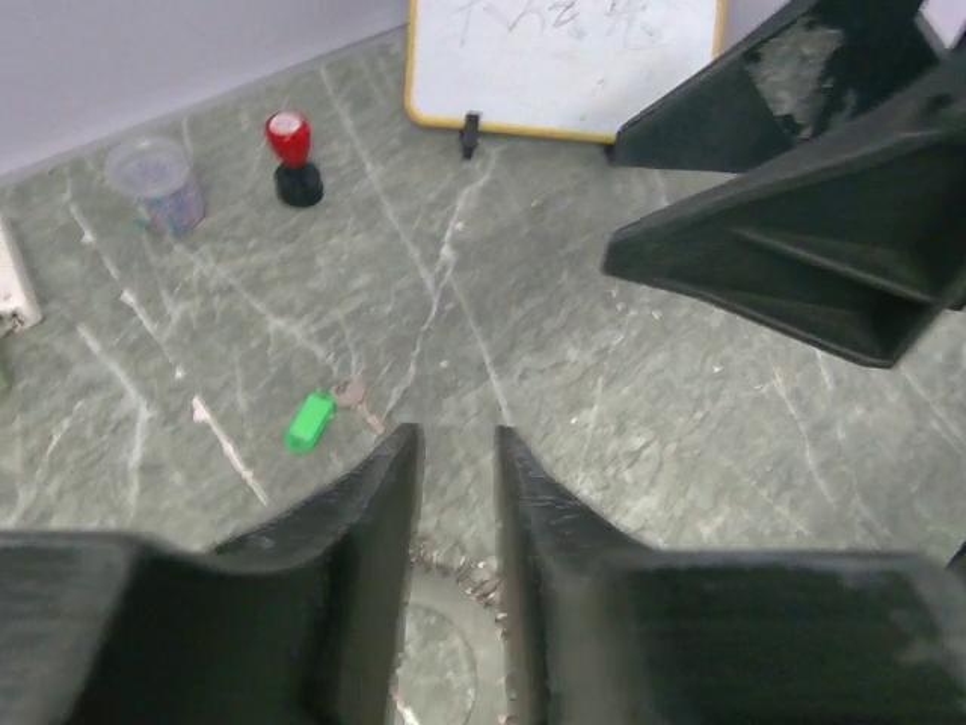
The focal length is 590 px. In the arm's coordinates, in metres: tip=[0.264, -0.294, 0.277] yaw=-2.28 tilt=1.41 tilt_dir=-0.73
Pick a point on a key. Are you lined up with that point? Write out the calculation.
Key: pixel (350, 393)
Going straight down, the gripper lands at: (437, 606)
Offset right in the image ≈ -0.072 m
Offset up in the image ≈ 0.147 m
Image right, in the arm's axes = (cos(yaw), sin(yaw)) = (cos(-2.28), sin(-2.28)) = (-0.651, -0.759)
Image up, in the arm's axes = (-sin(yaw), cos(yaw)) = (0.759, -0.651)
Move = offset right × image right + offset up × image up = -0.072 × (-0.651, -0.759) + 0.147 × (0.759, -0.651) = (0.158, -0.041) m
Target = tip + move = (0.264, -0.294) + (0.158, -0.041) = (0.422, -0.335) m
Length of the move = √(0.158² + (-0.041)²) = 0.163 m
Lined up (within 0.02 m)? 0.163 ≥ 0.02, so no
